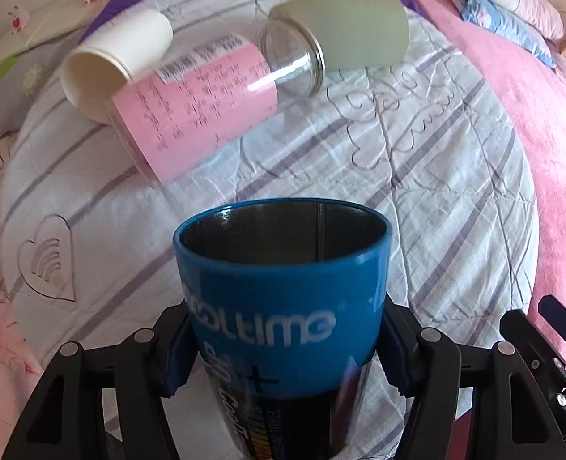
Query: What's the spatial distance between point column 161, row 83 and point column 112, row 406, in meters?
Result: 0.197 m
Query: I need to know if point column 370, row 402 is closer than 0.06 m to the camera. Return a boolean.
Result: false
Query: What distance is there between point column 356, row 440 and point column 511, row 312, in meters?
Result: 0.121 m
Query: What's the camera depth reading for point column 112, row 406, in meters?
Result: 0.126 m
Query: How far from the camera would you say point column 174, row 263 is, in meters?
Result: 0.156 m
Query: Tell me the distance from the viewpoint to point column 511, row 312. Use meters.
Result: 0.111 m
